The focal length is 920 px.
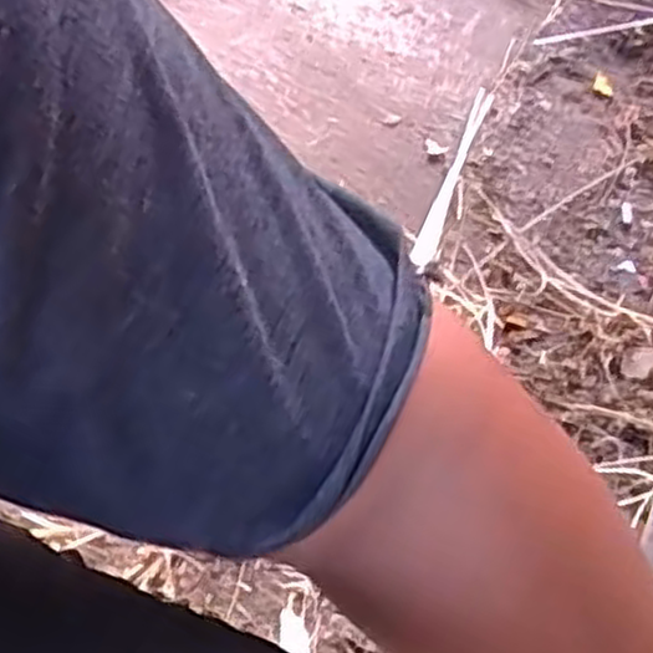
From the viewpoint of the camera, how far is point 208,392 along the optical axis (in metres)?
0.211

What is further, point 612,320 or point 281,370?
point 612,320

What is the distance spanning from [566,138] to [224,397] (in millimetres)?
880

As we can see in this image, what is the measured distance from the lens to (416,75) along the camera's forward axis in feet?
3.622

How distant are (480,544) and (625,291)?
0.634 m

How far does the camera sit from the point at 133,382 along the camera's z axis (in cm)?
20.3

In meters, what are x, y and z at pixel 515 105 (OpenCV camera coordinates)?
(0.215, -0.253, 1.054)

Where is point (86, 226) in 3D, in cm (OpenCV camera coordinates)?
(-4.8, -2.0, 18.2)

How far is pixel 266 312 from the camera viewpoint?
0.218 metres

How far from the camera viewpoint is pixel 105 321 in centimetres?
19.3

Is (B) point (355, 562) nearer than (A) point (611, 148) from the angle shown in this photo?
Yes

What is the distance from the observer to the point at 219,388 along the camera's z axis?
212 millimetres

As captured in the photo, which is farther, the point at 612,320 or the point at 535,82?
the point at 535,82

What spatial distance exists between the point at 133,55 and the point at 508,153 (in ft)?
2.880

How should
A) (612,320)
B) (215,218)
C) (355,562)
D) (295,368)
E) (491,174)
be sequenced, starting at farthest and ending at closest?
(491,174)
(612,320)
(355,562)
(295,368)
(215,218)

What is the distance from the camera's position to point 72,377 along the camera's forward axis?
197 mm

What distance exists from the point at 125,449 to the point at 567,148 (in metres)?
0.880

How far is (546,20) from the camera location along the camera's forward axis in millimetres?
1151

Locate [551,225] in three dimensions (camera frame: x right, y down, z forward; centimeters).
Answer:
(22.6, -10.2, 93.3)

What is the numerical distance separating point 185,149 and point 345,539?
5.15 inches

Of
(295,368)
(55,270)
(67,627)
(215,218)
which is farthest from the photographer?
(67,627)

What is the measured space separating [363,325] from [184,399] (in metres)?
0.055

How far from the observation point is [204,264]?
20.0 centimetres
